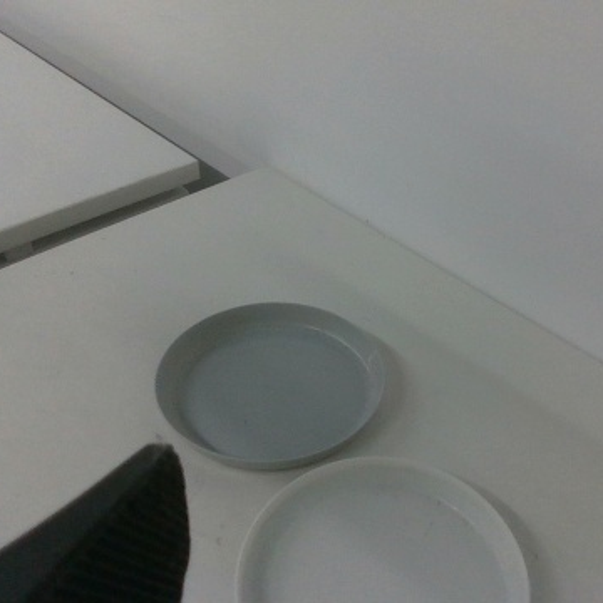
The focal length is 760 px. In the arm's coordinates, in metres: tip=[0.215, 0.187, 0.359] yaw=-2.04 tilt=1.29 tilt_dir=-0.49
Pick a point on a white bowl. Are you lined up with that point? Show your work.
White bowl: at (382, 536)
Where the gripper would land if lowered straight down: below the image
Offset right in the image ≈ 0.023 m
Offset up in the image ≈ 0.251 m
Image right, in the arm's axes = (cos(yaw), sin(yaw)) = (cos(-2.04), sin(-2.04)) = (-0.452, -0.892)
Image up, in the arm's axes = (-sin(yaw), cos(yaw)) = (0.892, -0.452)
Move = offset right × image right + offset up × image up = 0.023 × (-0.452, -0.892) + 0.251 × (0.892, -0.452) = (0.213, -0.134) m
New position = tip + move = (0.215, 0.187) + (0.213, -0.134) = (0.428, 0.053) m
Length of the move = √(0.213² + (-0.134)²) = 0.252 m
Lined up (within 0.02 m)? 0.252 ≥ 0.02, so no
